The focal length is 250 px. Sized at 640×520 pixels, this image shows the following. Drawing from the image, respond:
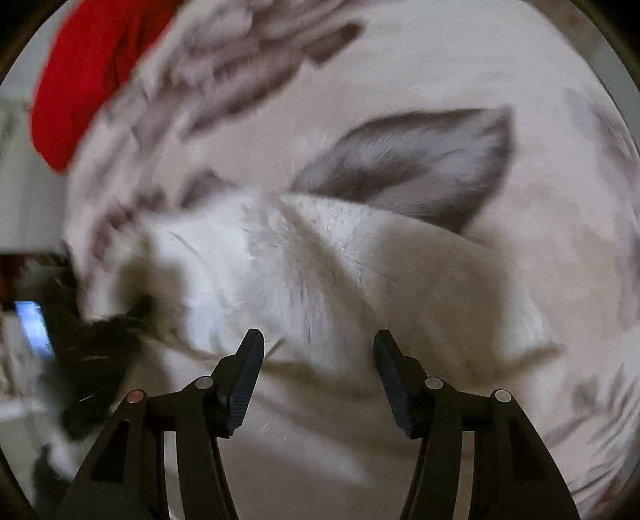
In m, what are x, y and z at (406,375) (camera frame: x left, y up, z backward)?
(-0.032, -0.037, -0.079)

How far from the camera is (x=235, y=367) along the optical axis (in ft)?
0.28

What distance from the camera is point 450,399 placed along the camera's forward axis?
0.06m

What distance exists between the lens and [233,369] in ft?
0.27

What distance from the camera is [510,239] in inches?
4.16

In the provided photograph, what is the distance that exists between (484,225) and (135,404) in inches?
6.91

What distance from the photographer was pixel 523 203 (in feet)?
0.34

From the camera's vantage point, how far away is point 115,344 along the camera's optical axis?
5.00 inches

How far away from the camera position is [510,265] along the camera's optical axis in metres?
0.10

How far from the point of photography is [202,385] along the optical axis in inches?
2.81

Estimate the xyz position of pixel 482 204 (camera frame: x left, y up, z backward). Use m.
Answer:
(-0.092, 0.038, -0.112)

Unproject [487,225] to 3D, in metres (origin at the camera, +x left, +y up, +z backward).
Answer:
(-0.093, 0.026, -0.110)

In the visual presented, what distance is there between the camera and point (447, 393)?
0.213ft
